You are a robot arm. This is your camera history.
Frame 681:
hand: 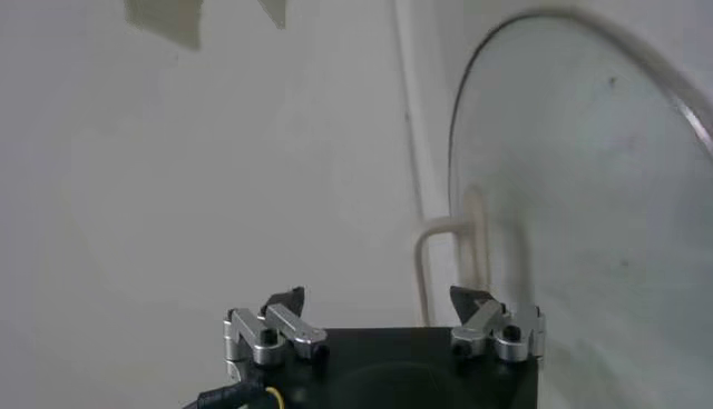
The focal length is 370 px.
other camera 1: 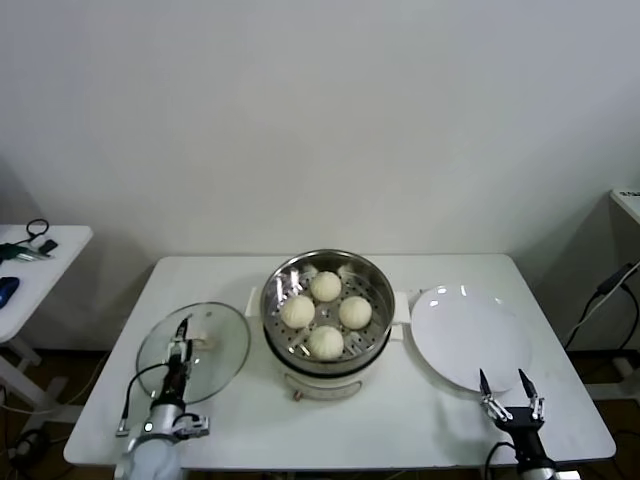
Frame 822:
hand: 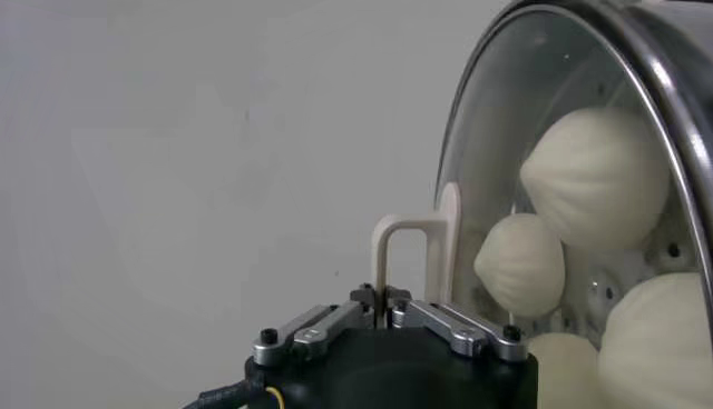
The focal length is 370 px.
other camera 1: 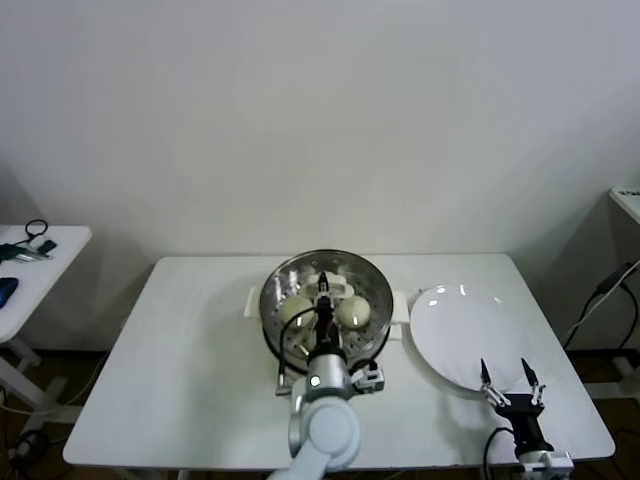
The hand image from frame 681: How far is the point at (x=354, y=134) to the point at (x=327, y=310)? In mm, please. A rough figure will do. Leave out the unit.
277
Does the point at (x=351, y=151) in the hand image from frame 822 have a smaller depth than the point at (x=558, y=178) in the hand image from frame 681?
no
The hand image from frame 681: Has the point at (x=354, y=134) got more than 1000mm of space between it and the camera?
no
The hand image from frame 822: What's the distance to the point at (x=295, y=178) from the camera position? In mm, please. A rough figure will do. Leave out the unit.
540
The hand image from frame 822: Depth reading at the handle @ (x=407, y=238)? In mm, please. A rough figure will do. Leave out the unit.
552
